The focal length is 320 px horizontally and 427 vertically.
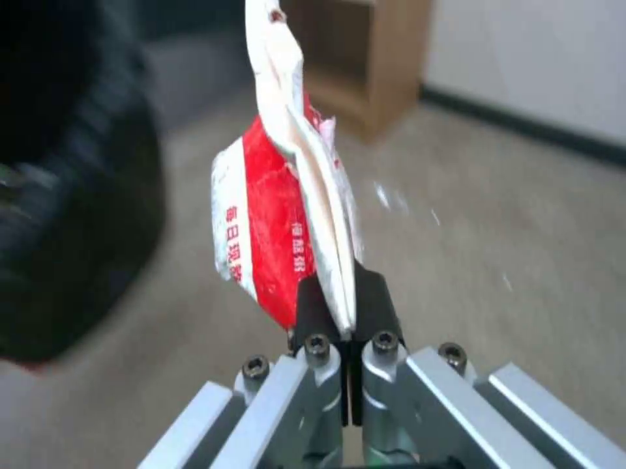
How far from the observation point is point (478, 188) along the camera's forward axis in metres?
0.763

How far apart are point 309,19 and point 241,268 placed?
105.3cm

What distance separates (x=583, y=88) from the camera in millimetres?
795

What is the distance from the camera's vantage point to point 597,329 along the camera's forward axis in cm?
50.5

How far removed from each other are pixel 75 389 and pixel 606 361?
775 millimetres

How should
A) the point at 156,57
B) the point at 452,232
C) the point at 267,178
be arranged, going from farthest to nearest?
the point at 156,57, the point at 452,232, the point at 267,178

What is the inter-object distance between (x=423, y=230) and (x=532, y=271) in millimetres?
201

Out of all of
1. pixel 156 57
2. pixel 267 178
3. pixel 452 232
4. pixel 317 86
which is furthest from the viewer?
pixel 317 86

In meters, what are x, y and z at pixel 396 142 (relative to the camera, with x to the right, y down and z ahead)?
(0.241, -0.189, 0.914)

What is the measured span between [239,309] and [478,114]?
0.855 meters

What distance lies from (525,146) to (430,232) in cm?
45.3

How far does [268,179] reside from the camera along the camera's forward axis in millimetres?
150

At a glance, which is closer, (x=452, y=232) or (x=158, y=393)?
(x=158, y=393)

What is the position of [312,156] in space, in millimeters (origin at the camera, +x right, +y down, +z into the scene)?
(0, -22, 126)

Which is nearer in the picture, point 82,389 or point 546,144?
point 82,389

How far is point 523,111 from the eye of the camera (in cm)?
90.0

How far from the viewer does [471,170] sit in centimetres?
81.4

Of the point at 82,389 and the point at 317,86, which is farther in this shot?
the point at 317,86

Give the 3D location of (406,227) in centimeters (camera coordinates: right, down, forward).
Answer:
(19.9, -0.6, 67.6)

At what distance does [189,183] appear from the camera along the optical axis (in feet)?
2.594

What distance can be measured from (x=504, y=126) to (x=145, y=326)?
39.56 inches

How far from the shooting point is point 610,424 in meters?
0.415

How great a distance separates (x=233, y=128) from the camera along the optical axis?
98.0 cm
